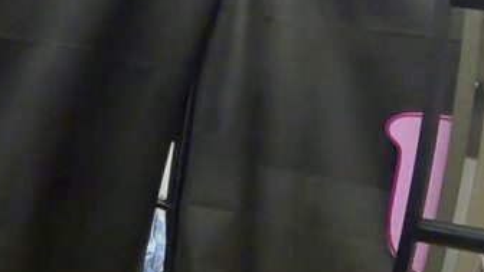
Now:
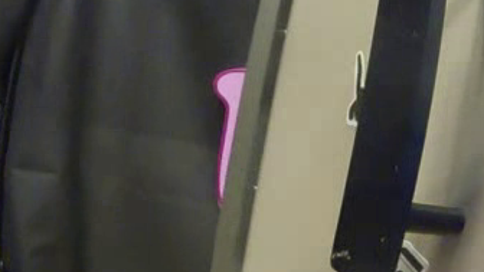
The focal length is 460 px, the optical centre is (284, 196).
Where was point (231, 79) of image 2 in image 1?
[403, 125]
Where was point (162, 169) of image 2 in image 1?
[335, 208]
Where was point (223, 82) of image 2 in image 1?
[396, 127]
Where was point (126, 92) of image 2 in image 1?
[299, 134]
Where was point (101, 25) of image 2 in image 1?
[272, 68]
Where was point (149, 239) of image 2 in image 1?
out of view
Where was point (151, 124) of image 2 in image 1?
[325, 165]
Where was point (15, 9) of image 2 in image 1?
[188, 51]
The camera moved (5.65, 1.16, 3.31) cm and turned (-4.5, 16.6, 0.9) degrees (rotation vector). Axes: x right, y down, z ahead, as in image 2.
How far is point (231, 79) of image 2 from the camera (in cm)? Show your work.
In image 1: (403, 125)
Lens distortion: too large to triangulate
Depth by eye ≈ 66.4 cm
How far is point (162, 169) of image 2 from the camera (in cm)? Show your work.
In image 1: (335, 208)
Lens distortion: too large to triangulate
Depth by eye ≈ 69.1 cm
